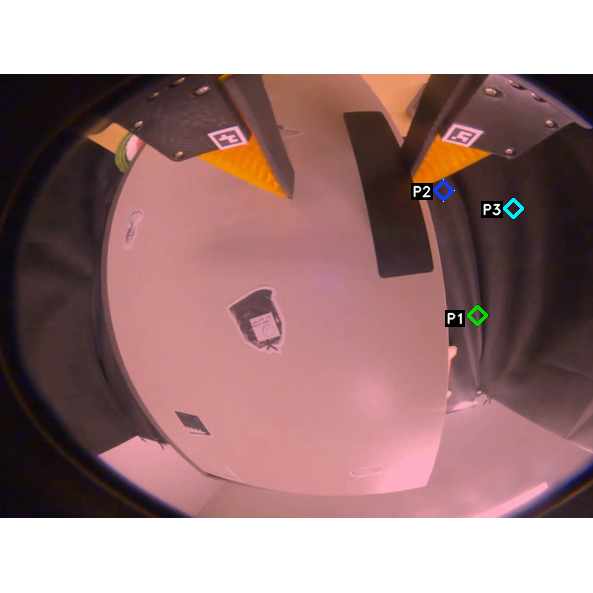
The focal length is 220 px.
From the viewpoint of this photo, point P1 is 60.5 cm away.
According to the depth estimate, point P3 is 36.3 cm from the camera.
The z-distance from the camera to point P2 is 58.3 cm.
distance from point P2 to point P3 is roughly 28.4 cm
